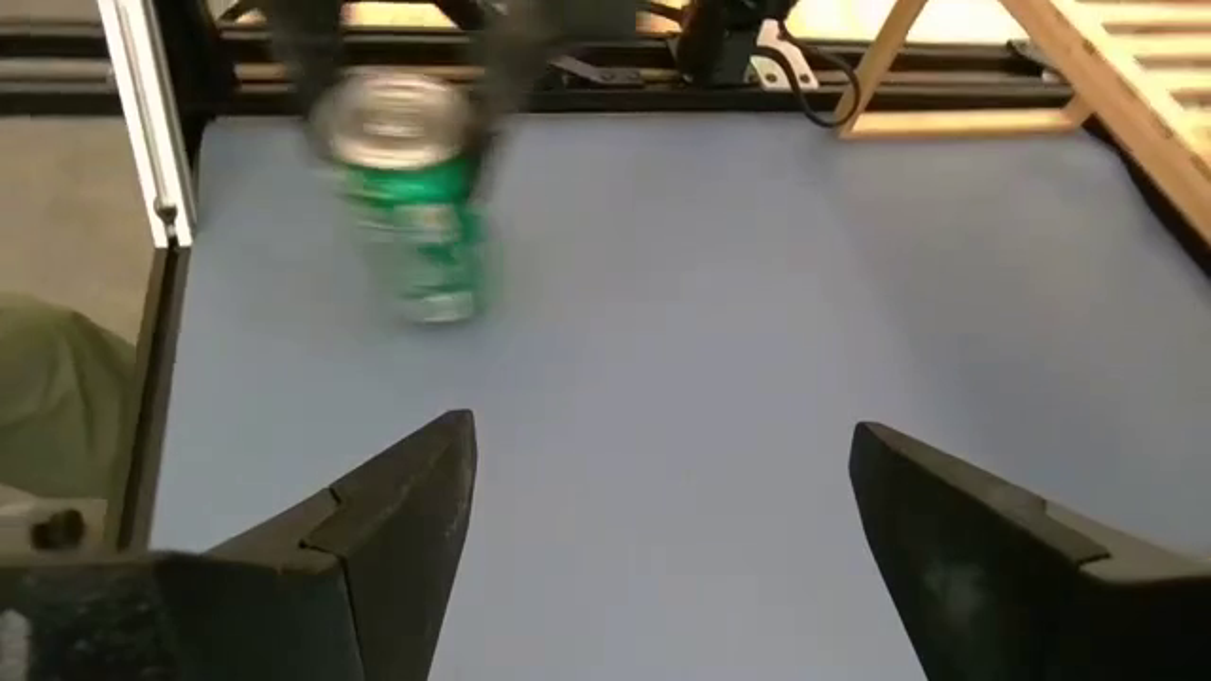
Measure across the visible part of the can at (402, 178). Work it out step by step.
True span: about 12.8 cm
Opposite edges: (393, 75), (416, 320)
Span in pixels = sqrt((416 - 393)^2 + (320 - 75)^2) = 246 px
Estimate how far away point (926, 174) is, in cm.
49.5
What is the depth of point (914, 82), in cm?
53.3
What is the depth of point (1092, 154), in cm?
54.6
